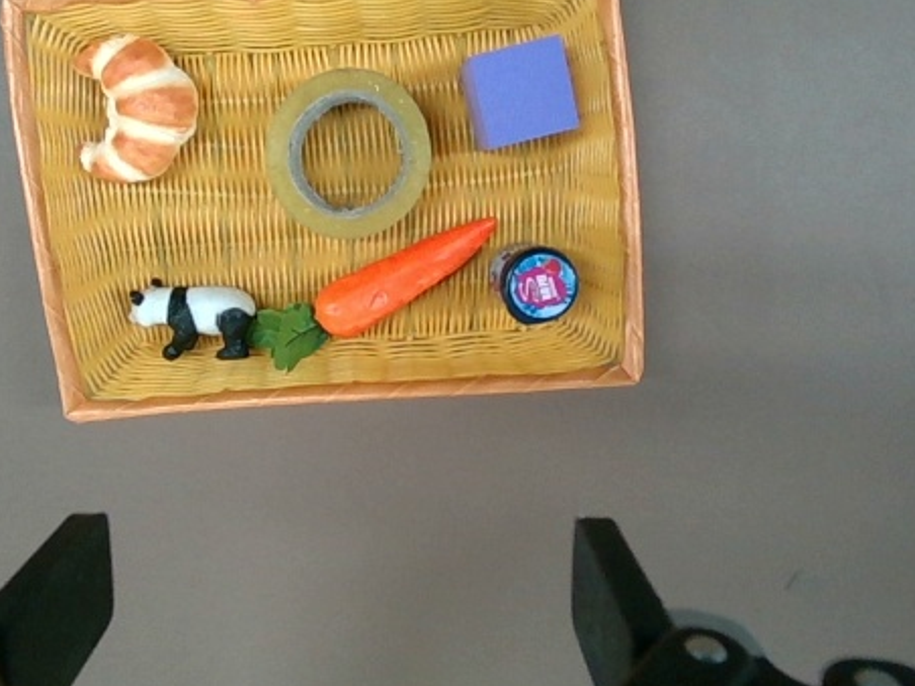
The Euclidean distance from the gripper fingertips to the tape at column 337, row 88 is 39 centimetres.
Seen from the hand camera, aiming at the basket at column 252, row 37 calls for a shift up.
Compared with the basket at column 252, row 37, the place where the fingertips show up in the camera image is lower.
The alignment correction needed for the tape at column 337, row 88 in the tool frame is 3 centimetres left and 15 centimetres up.
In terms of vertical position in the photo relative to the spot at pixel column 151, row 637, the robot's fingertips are further up.
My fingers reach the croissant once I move 15 centimetres left, 14 centimetres up and 36 centimetres forward.
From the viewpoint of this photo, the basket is 54 centimetres away.
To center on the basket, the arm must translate left.
